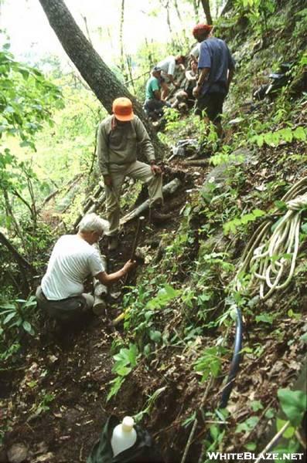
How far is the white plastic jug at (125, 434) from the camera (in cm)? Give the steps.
Endpoints: (131, 416), (114, 456)
Real span: about 28.0 cm
Span in pixels = sqrt((131 - 114)^2 + (456 - 416)^2) = 43 px
Focal length: about 370 px
Distance = focal length * real span / span in pixels = 370 * 28.0 / 43 = 240.9 cm
